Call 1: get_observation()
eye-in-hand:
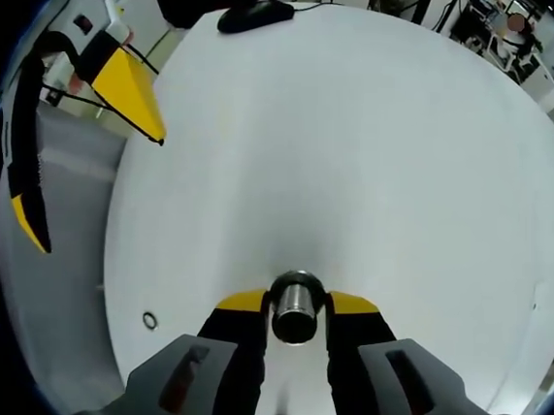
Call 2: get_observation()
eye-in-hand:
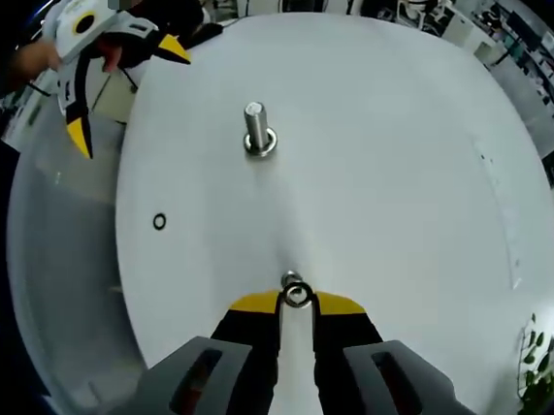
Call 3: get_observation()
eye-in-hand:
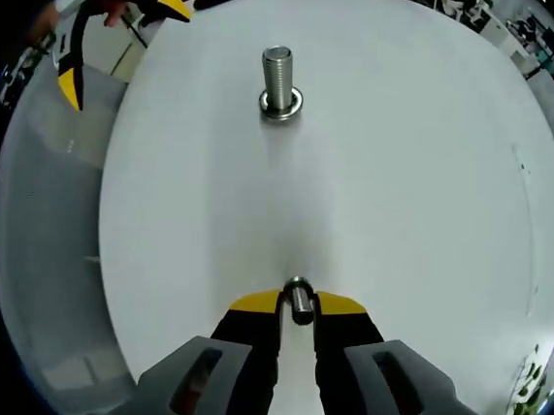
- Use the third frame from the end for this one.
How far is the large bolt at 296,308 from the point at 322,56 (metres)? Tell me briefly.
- Roughly 0.233 m in a straight line.
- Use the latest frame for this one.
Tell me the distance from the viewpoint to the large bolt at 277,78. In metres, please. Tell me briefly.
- Looks like 0.115 m.
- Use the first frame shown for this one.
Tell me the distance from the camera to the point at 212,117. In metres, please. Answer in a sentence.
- Its depth is about 0.173 m.
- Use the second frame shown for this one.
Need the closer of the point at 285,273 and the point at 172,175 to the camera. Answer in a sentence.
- The point at 285,273 is closest.
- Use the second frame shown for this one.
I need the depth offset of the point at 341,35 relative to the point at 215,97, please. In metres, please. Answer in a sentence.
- That's about 0.053 m.
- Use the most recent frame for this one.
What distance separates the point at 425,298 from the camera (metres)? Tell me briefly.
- Close to 0.128 m.
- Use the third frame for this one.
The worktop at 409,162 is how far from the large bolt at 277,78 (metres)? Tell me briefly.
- Around 0.130 m, point to point.
